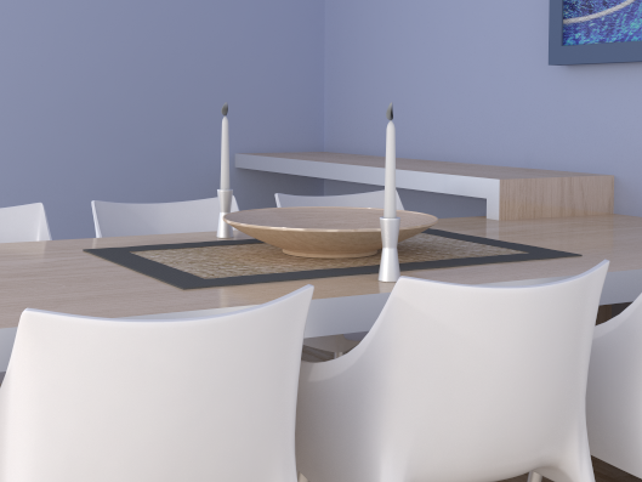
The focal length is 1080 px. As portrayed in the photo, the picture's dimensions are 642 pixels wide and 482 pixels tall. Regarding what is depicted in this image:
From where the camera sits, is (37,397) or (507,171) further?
(507,171)

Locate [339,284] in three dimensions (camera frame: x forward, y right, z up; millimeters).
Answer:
(2064, 34, -82)

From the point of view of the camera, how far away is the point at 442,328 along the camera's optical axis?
1.73m

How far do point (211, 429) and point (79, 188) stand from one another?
121 inches

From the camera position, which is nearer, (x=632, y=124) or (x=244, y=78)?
(x=632, y=124)

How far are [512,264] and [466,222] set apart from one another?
0.81 m

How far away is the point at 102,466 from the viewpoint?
1.48m

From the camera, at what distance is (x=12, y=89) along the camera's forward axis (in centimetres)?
425

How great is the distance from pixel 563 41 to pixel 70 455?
2.51 metres

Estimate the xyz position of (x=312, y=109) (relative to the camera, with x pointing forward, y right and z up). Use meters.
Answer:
(4.95, -0.04, 0.61)

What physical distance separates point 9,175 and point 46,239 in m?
1.55

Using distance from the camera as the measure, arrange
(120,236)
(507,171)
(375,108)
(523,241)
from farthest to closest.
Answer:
(375,108) > (507,171) > (120,236) > (523,241)

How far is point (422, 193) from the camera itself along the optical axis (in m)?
4.35

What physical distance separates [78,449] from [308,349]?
3276 millimetres

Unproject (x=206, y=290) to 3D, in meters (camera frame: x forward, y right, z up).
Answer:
(1.98, -0.21, -0.09)

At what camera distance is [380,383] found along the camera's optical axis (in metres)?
1.77

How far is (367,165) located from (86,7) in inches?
55.6

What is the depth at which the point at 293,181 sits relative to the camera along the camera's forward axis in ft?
16.2

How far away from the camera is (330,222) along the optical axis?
2668mm

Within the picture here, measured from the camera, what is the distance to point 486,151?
3987 millimetres

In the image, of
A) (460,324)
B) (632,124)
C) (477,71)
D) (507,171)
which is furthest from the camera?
(477,71)

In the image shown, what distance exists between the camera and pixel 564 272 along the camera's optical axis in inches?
88.3

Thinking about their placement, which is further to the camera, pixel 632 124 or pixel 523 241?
pixel 632 124
